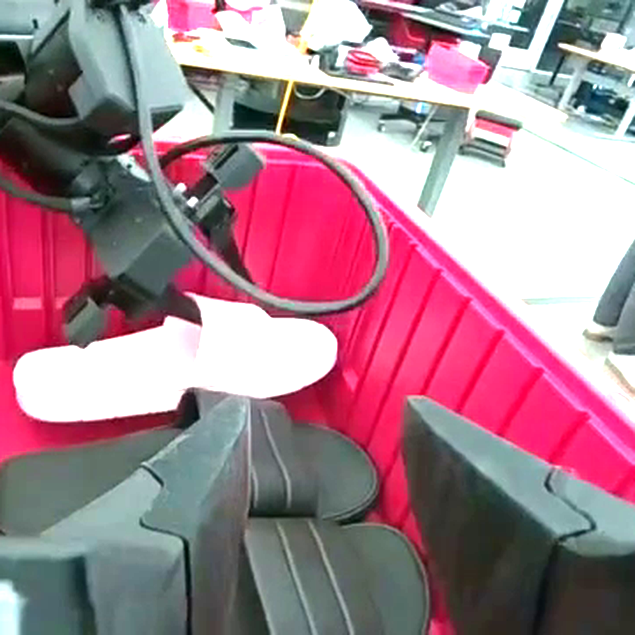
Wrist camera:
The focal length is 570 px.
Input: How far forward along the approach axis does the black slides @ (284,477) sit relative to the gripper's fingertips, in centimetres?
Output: 21.7
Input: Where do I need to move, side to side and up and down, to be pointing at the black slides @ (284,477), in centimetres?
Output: left 0.1 and down 17.1
